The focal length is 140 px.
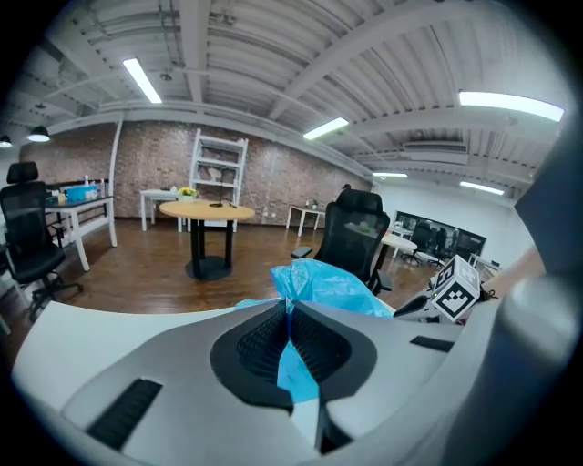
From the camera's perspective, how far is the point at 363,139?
3055 millimetres

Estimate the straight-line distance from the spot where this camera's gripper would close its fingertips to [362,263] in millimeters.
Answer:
1071

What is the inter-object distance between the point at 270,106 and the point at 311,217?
340.7 cm

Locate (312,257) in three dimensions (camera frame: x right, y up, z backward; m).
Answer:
(0.459, -0.517, -2.473)

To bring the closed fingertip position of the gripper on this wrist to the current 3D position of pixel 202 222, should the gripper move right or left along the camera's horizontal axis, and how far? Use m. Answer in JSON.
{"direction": "left", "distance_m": 1.074}

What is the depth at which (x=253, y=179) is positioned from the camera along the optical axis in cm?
337.1

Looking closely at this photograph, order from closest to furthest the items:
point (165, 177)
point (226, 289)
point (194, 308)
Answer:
point (194, 308) < point (226, 289) < point (165, 177)

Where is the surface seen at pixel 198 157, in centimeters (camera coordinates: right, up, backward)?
(-180.9, 145.9, -229.6)

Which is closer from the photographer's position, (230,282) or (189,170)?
(230,282)

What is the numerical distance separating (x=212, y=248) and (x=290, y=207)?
8.526 feet

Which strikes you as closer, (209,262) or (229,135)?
(209,262)

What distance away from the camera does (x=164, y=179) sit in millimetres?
2380

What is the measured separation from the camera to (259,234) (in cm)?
313.2

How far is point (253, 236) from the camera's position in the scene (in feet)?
9.686

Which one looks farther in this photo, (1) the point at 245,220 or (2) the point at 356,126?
(1) the point at 245,220

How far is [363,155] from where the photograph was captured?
377.3 cm

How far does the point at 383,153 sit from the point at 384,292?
363.0 cm

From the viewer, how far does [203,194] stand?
2903mm

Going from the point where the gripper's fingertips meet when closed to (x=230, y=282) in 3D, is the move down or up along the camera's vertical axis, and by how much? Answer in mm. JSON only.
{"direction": "down", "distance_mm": 534}

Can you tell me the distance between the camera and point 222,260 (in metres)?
1.733

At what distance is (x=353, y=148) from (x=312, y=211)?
8.272ft

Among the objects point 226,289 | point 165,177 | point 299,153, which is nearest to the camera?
point 226,289

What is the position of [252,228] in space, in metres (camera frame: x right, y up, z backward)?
(-0.899, 0.006, -3.449)

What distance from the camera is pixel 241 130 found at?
281.6cm

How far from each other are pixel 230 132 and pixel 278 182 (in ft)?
5.868

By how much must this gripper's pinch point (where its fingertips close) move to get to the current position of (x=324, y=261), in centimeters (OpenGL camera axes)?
(30.3, -22.3, -101.3)

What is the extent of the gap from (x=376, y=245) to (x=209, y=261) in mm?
1869
